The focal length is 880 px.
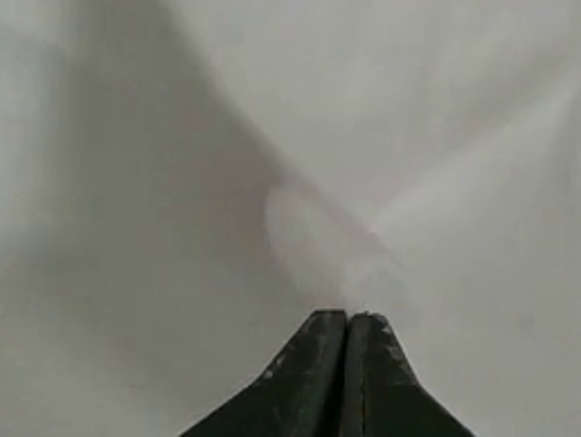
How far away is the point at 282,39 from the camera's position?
352 millimetres

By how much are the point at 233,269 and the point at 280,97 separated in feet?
0.233

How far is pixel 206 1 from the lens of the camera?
0.328 m

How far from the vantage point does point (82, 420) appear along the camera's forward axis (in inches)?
11.40

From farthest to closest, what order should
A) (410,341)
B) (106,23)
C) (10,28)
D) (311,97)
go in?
(410,341), (311,97), (106,23), (10,28)

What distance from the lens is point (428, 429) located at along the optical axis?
91 mm

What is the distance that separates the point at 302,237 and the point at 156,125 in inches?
3.06

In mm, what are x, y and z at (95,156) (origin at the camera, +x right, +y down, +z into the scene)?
(-63, -20, 296)

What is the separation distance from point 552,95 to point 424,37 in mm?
112

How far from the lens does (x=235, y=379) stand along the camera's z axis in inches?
13.01

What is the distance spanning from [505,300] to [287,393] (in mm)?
360

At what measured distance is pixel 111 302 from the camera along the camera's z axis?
11.73 inches

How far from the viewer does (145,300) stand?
1.005 feet

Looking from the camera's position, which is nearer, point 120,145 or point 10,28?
point 10,28

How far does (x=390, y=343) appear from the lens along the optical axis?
0.125 metres

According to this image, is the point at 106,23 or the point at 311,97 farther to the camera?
the point at 311,97

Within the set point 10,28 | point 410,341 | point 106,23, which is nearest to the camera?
point 10,28

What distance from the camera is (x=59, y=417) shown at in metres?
0.284

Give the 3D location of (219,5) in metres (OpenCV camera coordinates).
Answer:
(-0.026, -0.079, 0.332)

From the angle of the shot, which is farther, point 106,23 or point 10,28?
point 106,23

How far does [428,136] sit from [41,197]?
0.632 feet

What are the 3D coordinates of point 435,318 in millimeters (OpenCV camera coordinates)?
(69, 47, 408)

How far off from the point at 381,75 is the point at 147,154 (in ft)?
0.415
